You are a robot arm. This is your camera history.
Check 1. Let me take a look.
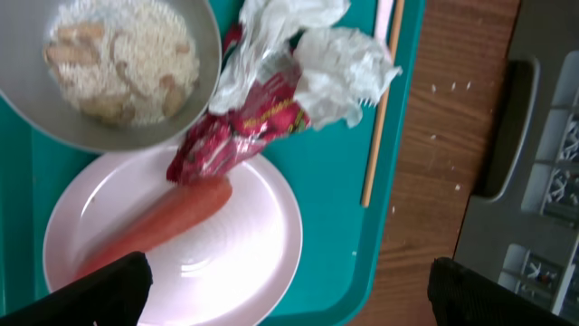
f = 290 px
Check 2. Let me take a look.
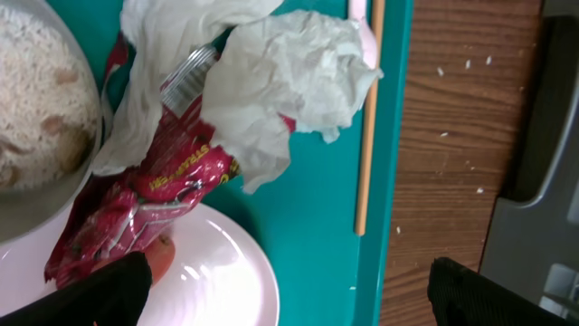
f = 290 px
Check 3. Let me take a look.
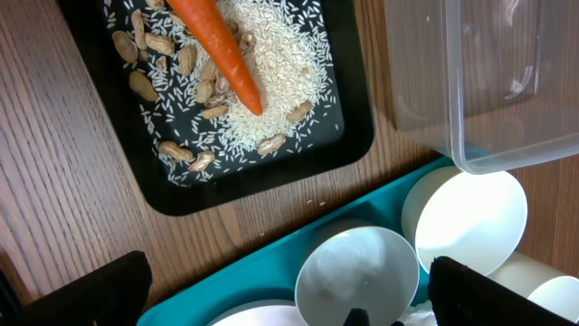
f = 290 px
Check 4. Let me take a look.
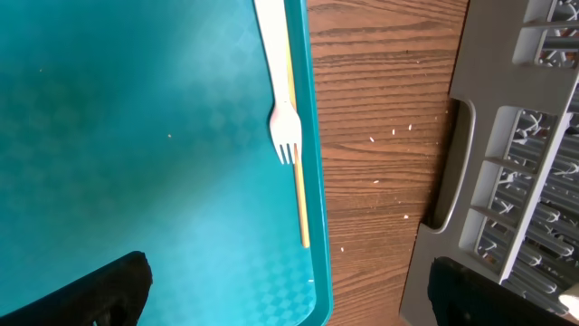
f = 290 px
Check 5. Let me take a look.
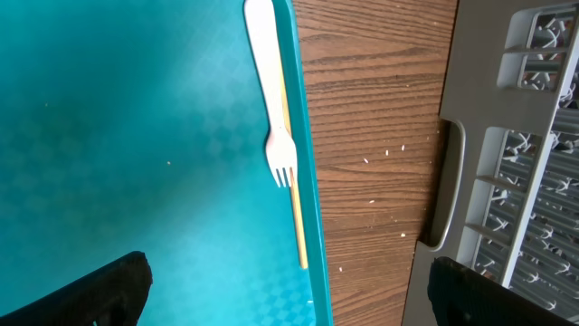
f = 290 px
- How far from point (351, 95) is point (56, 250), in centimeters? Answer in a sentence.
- The distance is about 27.6 centimeters.
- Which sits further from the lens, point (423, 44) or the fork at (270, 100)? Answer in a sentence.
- Point (423, 44) is the more distant one.
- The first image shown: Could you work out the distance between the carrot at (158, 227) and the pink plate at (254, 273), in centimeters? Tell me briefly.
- ~9.9 centimeters
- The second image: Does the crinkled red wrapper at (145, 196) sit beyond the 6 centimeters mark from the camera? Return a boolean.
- True
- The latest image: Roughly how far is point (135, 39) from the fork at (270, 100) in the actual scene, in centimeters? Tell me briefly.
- Estimated: 10.5 centimeters.
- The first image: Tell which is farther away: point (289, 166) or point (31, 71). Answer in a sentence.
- Point (289, 166) is farther.
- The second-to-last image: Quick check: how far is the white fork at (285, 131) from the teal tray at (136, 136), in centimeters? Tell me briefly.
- Close to 11.4 centimeters.
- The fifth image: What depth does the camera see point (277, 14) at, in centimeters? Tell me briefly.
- Approximately 22.0 centimeters.
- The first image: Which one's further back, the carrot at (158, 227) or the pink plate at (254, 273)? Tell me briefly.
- The pink plate, I'd say.
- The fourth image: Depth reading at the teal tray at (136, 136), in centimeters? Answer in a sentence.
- That's 21.9 centimeters.
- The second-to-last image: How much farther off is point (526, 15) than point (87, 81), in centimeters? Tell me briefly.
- 3.5 centimeters.
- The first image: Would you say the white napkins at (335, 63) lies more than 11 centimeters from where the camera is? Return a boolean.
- True
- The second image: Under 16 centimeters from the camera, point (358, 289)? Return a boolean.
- False
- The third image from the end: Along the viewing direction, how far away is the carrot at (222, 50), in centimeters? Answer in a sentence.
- The carrot at (222, 50) sits about 20.7 centimeters away.
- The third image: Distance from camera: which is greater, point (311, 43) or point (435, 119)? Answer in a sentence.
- Point (311, 43) sits farther back.
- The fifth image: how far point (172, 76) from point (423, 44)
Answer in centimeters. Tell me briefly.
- Estimated: 23.2 centimeters.
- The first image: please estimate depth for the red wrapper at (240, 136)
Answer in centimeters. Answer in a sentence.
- That's 18.6 centimeters.
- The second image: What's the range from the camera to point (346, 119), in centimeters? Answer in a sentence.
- It's about 12.7 centimeters away.
